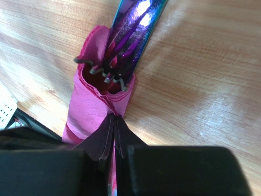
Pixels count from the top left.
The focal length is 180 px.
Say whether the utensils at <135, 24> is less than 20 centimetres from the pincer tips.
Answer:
yes
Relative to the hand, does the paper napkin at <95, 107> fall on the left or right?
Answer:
left
